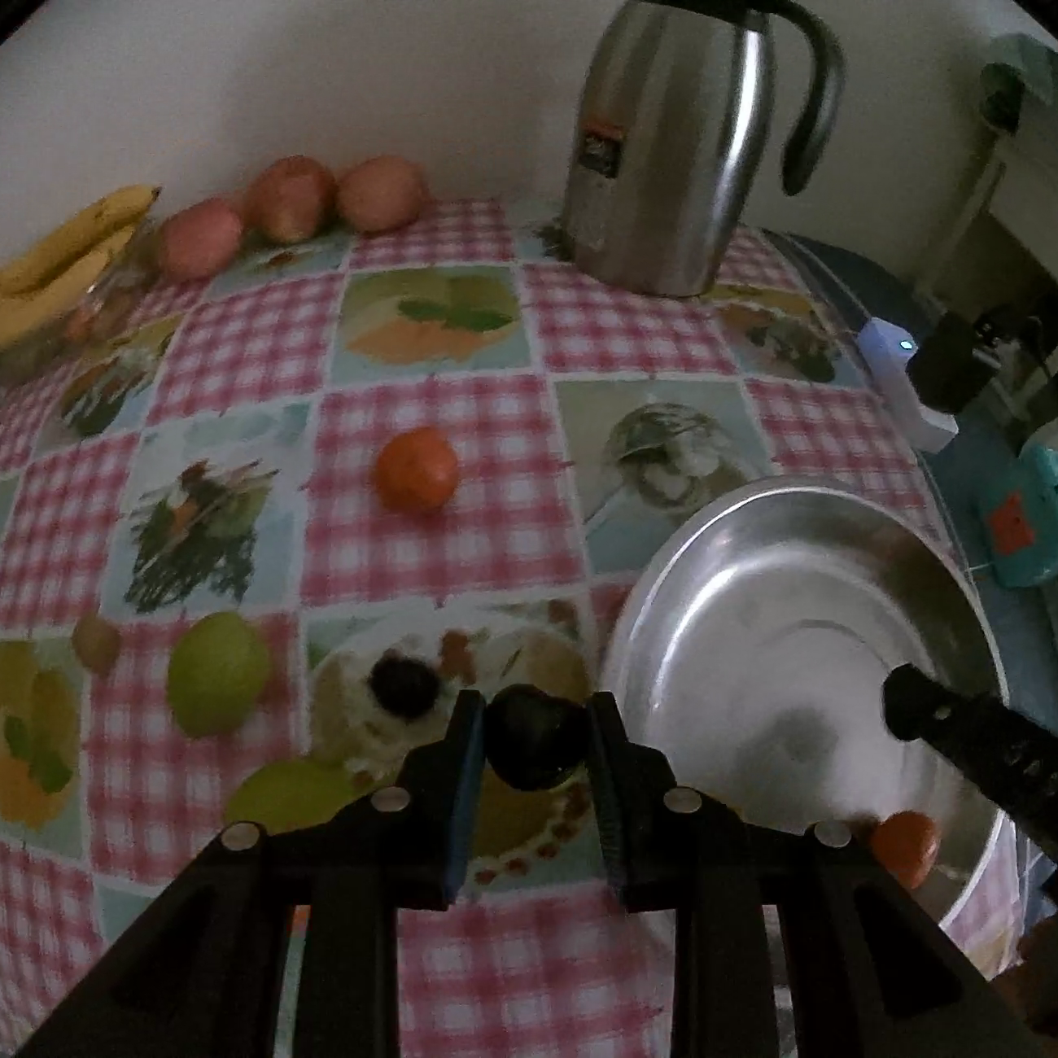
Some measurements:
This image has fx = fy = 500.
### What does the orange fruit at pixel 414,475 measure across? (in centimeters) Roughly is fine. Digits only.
4

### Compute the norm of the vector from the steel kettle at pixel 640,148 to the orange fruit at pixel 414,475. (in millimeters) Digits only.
240

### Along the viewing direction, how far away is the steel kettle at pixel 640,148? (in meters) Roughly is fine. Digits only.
0.21

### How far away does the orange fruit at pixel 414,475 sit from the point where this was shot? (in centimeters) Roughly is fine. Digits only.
20

